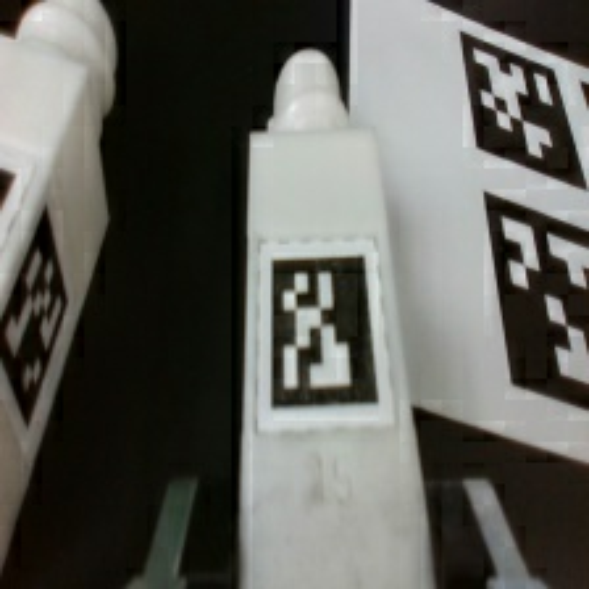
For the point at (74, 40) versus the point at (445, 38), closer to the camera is the point at (74, 40).
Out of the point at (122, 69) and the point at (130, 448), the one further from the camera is the point at (122, 69).
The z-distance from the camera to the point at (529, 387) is 128 millimetres.
